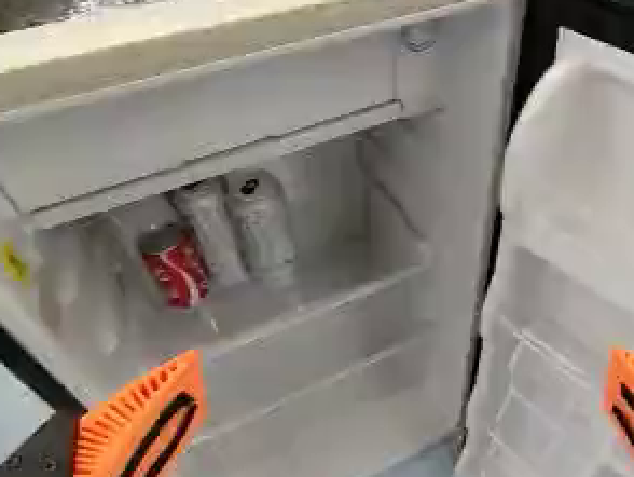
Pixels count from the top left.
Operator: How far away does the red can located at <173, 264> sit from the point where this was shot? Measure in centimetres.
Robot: 63.2
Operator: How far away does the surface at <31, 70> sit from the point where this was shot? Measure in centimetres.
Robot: 29.4
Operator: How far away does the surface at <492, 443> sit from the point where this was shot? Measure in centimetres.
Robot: 63.4
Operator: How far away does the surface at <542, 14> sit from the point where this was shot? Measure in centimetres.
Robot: 35.1
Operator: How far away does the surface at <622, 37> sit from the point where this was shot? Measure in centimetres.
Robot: 30.6
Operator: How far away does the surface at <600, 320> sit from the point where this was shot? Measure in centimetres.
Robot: 38.3
